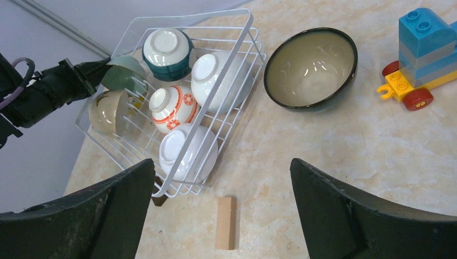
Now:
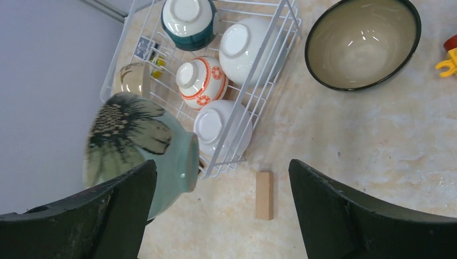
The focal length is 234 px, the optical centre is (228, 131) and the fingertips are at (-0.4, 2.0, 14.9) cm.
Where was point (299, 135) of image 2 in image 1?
[262, 159]
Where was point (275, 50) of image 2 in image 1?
[240, 77]
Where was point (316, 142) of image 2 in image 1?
[278, 165]
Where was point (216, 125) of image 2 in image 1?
[180, 144]
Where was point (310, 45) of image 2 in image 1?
[269, 71]
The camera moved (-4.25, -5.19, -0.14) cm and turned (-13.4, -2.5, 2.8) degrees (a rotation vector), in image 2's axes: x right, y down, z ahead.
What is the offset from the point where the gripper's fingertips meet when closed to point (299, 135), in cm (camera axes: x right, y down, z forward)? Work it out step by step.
Same point in image 1: (262, 159)
Lens distortion: small
Without the rotation = (262, 159) rotated by (13.4, 2.5, -2.8) degrees = (273, 102)
Disparity in y = 102 - 135 = -33 px
Pixels from centre = 102 - 131 = -29 px
Depth = (focal length * move down - pixels from centre * move ahead) / disparity = (234 * (-5.19) - (-29) * (-0.14)) / (-33) = (-1214.46 - 4.06) / (-33) = -1218.52 / (-33) = 36.9 cm
Right of the camera = (x - centre x) * depth / focal length = (299 - 228) * 36.9 / 234 = 11.2 cm
Down from the camera = (y - centre y) * depth / focal length = (135 - 131) * 36.9 / 234 = 0.6 cm
From the fingertips = (right, down, depth) - fingertips = (11.2, 0.6, 36.9) - (-0.4, 2.0, 14.9) = (11.6, -1.4, 22.0) cm
Would closing now pinch that exact spot? no
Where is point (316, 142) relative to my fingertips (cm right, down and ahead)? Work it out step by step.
Same point in image 1: (278, 165)
Lens distortion: small
Without the rotation = (278, 165) rotated by (13.4, 2.5, -2.8) degrees = (289, 107)
Disparity in y = 107 - 142 = -35 px
Pixels from centre = 107 - 131 = -24 px
Depth = (focal length * move down - pixels from centre * move ahead) / disparity = (234 * (-5.19) - (-24) * (-0.14)) / (-35) = (-1214.46 - 3.36) / (-35) = -1217.82 / (-35) = 34.8 cm
Right of the camera = (x - centre x) * depth / focal length = (316 - 228) * 34.8 / 234 = 13.1 cm
Down from the camera = (y - centre y) * depth / focal length = (142 - 131) * 34.8 / 234 = 1.6 cm
From the fingertips = (right, down, depth) - fingertips = (13.1, 1.6, 34.8) - (-0.4, 2.0, 14.9) = (13.5, -0.4, 19.9) cm
Would closing now pinch that exact spot? no
